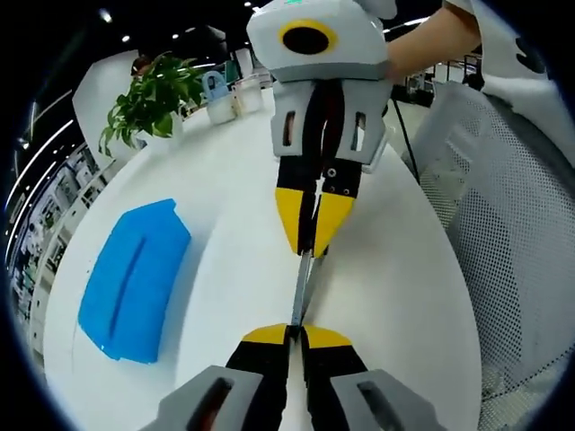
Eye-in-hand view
Operator: distance camera the tweezers at x=301, y=289
Use inches. Say it as you would aloud.
Robot: five inches
Operator: distance camera the spot at pixel x=278, y=122
Use inches. Say it as you would aloud.
Robot: five inches
Operator: distance camera the spot at pixel x=147, y=240
Use inches. Say it as you would aloud.
Robot: eight inches
Operator: distance camera the spot at pixel x=207, y=362
Use inches. Say it as you would aloud.
Robot: four inches
Operator: distance camera the spot at pixel x=220, y=268
Use inches. Say it as you would aloud.
Robot: seven inches
